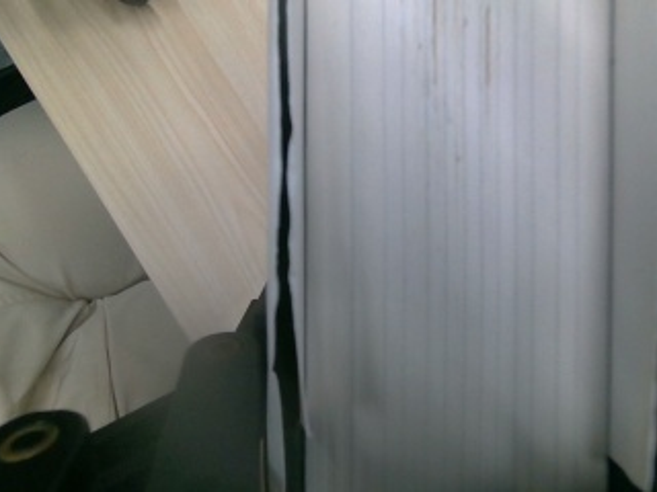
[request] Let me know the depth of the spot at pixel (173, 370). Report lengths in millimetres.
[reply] 367 mm
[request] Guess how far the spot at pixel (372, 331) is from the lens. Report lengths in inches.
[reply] 2.5 in
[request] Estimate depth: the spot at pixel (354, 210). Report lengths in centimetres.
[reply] 6.4 cm
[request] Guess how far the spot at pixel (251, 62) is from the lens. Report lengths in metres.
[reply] 0.277 m
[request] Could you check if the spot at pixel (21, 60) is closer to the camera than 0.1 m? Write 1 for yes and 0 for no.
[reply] 0
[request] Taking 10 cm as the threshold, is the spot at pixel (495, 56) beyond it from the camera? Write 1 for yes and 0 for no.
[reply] 0
